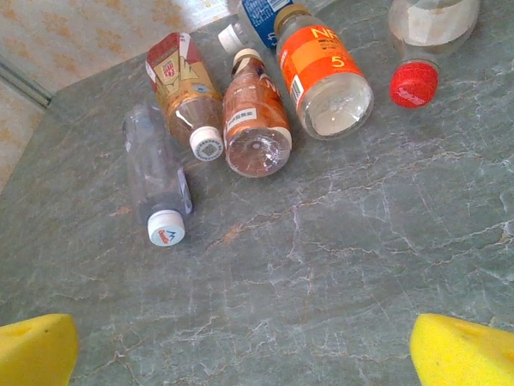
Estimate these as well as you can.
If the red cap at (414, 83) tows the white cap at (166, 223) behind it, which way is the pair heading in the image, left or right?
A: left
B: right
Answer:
B
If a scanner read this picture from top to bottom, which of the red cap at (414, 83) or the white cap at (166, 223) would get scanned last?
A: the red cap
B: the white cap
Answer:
B
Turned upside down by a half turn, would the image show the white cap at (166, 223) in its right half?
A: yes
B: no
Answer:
A
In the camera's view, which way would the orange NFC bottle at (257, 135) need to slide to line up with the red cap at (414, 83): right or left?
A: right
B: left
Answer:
A
